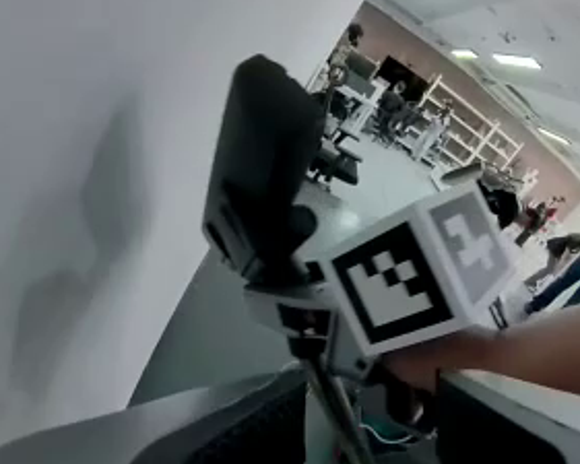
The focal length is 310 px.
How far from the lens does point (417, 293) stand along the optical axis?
0.141m

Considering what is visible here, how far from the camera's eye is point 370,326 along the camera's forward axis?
16.2cm

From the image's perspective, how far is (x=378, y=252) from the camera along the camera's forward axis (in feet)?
0.498

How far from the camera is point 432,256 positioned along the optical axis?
133 millimetres
